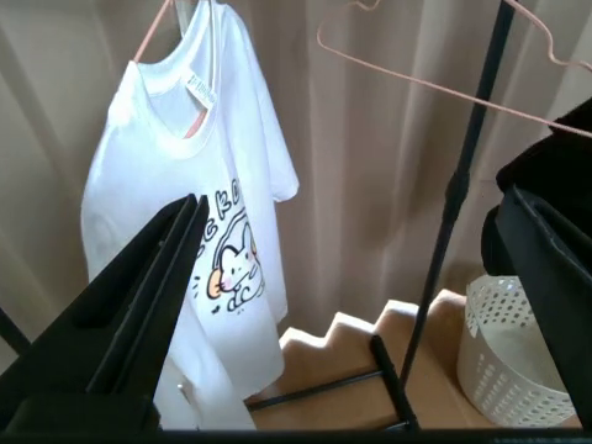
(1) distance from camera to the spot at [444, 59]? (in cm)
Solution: 82.7 cm
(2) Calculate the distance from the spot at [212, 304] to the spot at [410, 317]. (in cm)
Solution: 101.8 cm
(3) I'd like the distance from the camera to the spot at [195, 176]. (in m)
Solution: 0.483 m
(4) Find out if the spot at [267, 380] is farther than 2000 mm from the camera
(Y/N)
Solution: N
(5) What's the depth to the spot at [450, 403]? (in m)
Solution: 1.210 m
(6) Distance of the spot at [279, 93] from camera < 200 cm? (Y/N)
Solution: Y
